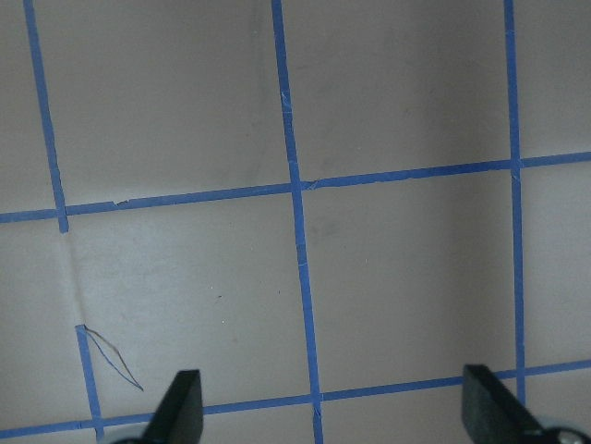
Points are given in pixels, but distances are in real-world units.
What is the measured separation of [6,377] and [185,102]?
1.181ft

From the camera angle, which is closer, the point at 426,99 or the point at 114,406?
the point at 426,99

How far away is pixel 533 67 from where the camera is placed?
1.473 ft

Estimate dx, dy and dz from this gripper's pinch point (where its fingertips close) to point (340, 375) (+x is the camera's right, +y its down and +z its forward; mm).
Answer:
(37, 115, 327)

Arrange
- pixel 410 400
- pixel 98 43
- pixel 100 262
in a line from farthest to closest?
pixel 410 400, pixel 100 262, pixel 98 43

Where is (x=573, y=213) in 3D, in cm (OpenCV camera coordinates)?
(30.6, -1.0, 47.3)

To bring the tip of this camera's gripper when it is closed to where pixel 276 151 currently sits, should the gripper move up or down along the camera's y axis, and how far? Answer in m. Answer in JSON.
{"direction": "up", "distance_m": 0.132}

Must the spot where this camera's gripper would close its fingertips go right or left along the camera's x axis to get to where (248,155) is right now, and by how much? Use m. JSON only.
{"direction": "left", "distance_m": 0.062}

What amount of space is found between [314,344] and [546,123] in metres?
0.347

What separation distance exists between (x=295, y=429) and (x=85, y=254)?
30.4 cm

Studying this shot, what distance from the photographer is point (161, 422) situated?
11.3cm

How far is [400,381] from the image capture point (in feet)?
1.612

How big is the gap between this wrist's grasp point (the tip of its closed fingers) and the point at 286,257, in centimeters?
30.6

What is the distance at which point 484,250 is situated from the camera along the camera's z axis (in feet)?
1.556

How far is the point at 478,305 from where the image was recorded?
483mm

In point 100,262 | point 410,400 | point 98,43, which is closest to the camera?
point 98,43

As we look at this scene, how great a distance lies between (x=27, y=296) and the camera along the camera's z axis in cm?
45.7

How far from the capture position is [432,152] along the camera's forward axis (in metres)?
0.456

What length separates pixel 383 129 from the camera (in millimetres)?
451

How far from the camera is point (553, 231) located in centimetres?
47.5

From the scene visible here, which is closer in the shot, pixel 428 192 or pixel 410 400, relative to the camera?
pixel 428 192

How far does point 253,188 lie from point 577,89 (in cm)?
36.0

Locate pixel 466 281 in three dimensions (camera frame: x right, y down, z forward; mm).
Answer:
(189, 66, 478)

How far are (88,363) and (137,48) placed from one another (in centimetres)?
33.9

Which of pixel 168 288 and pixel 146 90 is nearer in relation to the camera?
pixel 146 90

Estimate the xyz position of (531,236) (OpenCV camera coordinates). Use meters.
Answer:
(0.259, 0.016, 0.475)

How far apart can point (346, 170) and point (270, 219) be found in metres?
0.097
